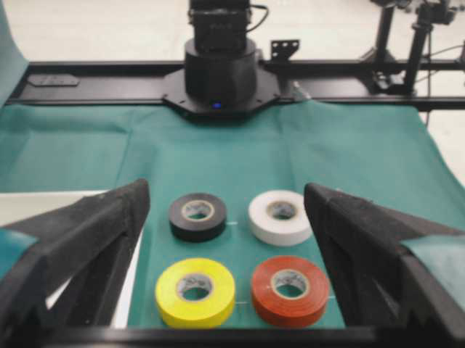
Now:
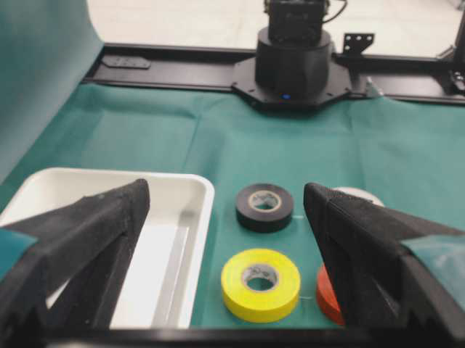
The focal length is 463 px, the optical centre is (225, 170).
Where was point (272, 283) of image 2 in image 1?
[207, 292]
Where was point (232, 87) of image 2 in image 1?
[163, 99]
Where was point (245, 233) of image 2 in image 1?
[179, 243]
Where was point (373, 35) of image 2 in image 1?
[298, 41]
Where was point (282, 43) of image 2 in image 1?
[209, 53]
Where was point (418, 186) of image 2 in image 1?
[347, 184]
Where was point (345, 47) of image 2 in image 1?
[273, 54]
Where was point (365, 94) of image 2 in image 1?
[293, 98]
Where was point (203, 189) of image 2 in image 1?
hidden
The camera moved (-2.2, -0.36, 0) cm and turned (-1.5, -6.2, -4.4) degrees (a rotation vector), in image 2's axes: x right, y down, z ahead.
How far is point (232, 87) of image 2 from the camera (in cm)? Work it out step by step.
Same point in image 1: (163, 99)
Lens distortion: small
Without the rotation = (163, 99) rotated by (1.5, 6.2, 4.4) degrees = (219, 85)
Parallax in x = 219 − 232 = -13 px
Pixels from centre = 219 − 225 = -6 px
Depth = (focal length × move right − pixels from centre × move ahead) / parallax = (463 × (-2.2) − (-6) × 0) / (-13) = (-1018.6 − 0) / (-13) = -1018.6 / (-13) = 78.4 cm
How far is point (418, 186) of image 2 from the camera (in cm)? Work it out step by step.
Same point in image 1: (347, 184)
Lens distortion: small
Without the rotation = (347, 184) rotated by (1.5, 6.2, 4.4) degrees = (401, 184)
Parallax in x = 401 − 418 = -17 px
Pixels from centre = 401 − 225 = 176 px
Depth = (focal length × move right − pixels from centre × move ahead) / parallax = (463 × (-2.2) − 176 × 0) / (-17) = (-1018.6 − 0) / (-17) = -1018.6 / (-17) = 59.9 cm
